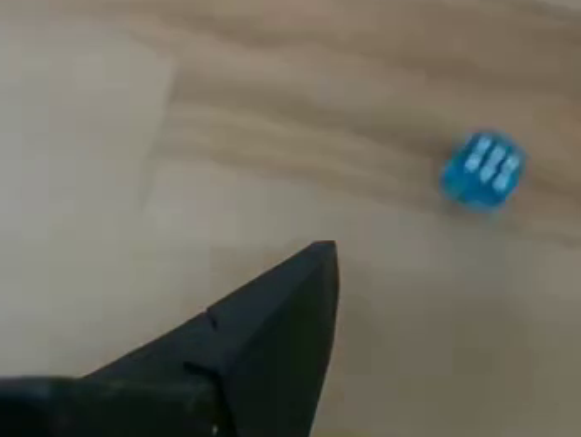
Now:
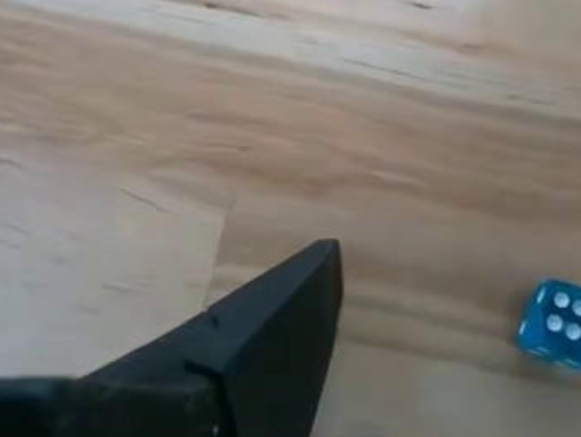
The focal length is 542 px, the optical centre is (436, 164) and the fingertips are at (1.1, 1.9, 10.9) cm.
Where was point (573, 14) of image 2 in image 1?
out of view
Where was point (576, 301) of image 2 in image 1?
[495, 148]
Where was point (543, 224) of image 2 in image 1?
[470, 86]
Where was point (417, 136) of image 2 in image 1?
[358, 2]
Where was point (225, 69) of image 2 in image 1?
out of view
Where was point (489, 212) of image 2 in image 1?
[422, 73]
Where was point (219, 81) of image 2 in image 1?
out of view
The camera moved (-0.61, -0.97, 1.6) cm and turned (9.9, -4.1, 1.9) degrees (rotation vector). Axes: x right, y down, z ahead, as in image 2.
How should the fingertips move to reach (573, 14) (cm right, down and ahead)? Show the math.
Same point in image 1: out of view, so can't triangulate
Depth ≈ 14.5 cm
Right of the camera = (x - centre x) × depth / focal length = (573 - 436) × 14.5 / 542 = 3.7 cm
Down from the camera = (y - centre y) × depth / focal length = (14 - 164) × 14.5 / 542 = -4.0 cm
From the fingertips = (right, down, depth) - fingertips = (3.7, -4.0, 14.5) - (1.1, 1.9, 10.9) = (2.6, -5.9, 3.6) cm
Would closing now pinch that exact spot? no
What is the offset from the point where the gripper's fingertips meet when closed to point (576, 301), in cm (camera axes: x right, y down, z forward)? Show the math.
Same point in image 1: (495, 148)
Lens distortion: small
Corrected for the turn = (495, 148) rotated by (-9.9, 4.1, -1.9) degrees = (536, 240)
Disparity in y = 240 - 301 = -61 px
Pixels from centre = 240 - 164 = 76 px
Depth = (focal length × move down - pixels from centre × move ahead) / disparity = (542 × (-0.97) - 76 × 1.6) / (-61) = (-525.74 - 121.6) / (-61) = -647.34 / (-61) = 10.6 cm
Right of the camera = (x - centre x) × depth / focal length = (576 - 436) × 10.6 / 542 = 2.7 cm
Down from the camera = (y - centre y) × depth / focal length = (301 - 164) × 10.6 / 542 = 2.7 cm
From the fingertips = (right, down, depth) - fingertips = (2.7, 2.7, 10.6) - (1.1, 1.9, 10.9) = (1.6, 0.8, -0.3) cm
Would closing now pinch that exact spot? yes
